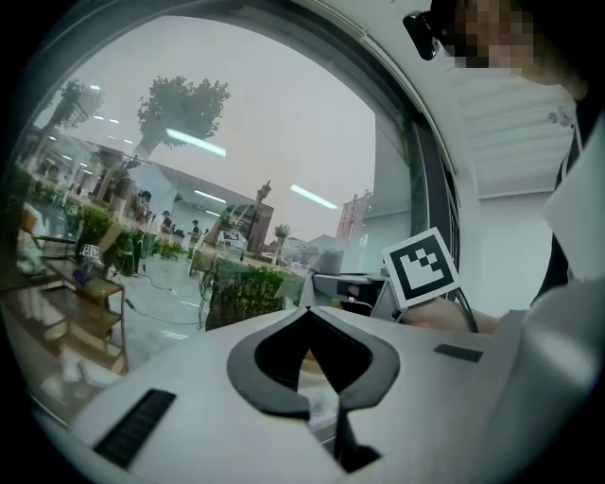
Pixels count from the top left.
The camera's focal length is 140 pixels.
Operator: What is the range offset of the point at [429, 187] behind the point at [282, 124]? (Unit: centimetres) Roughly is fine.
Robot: roughly 15 cm
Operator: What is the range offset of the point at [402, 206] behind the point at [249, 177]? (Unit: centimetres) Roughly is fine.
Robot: roughly 29 cm
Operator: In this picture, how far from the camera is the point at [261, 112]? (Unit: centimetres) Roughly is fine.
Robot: roughly 50 cm
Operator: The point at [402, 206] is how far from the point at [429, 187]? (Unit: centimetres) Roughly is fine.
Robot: roughly 22 cm
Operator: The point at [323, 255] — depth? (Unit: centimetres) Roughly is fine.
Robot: roughly 22 cm
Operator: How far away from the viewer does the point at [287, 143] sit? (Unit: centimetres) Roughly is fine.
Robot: roughly 56 cm
